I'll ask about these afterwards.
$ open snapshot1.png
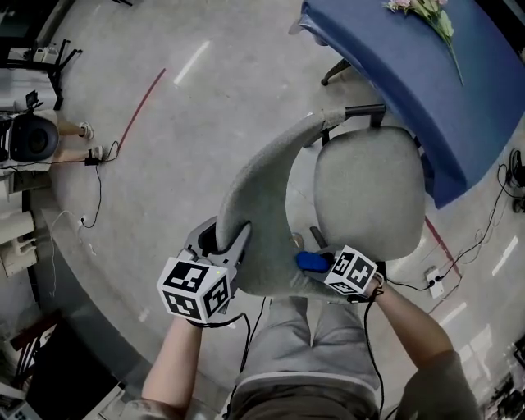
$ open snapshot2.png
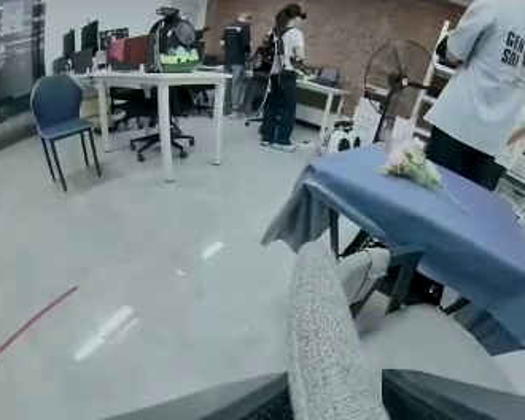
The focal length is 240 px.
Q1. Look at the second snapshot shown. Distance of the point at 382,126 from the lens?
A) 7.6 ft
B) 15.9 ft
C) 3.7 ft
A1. A

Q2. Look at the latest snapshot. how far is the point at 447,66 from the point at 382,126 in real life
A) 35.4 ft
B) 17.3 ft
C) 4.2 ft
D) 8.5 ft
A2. C

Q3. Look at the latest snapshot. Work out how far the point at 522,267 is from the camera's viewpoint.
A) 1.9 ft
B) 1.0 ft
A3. B

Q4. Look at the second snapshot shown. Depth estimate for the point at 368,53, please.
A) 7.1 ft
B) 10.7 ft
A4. B

